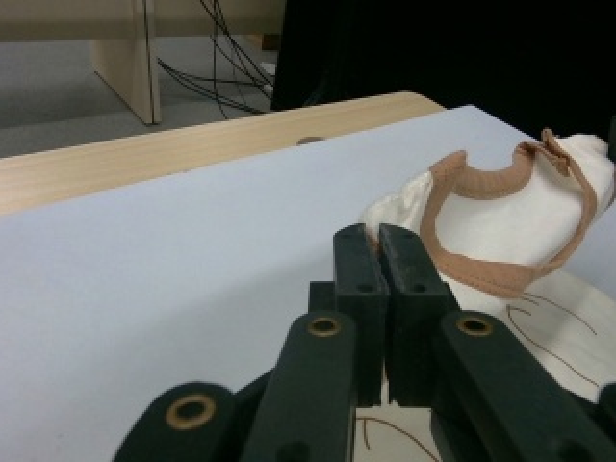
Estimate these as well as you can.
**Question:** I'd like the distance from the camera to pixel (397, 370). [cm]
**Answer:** 7.8 cm

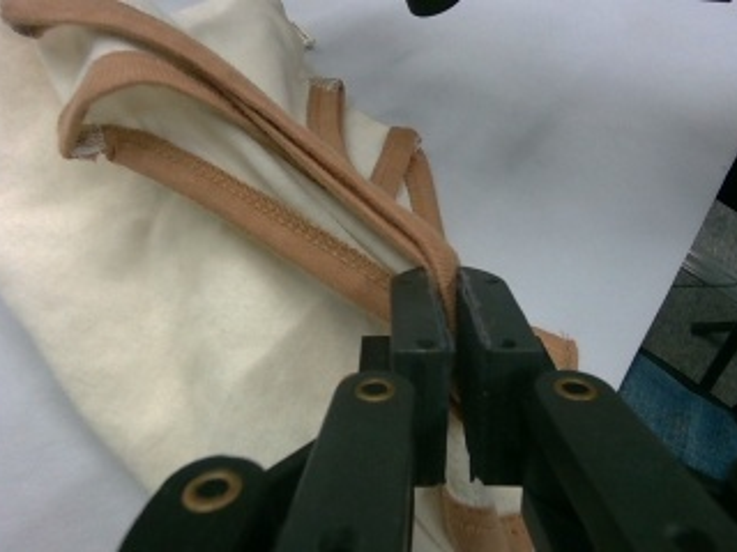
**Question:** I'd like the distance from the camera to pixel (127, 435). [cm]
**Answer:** 11.3 cm

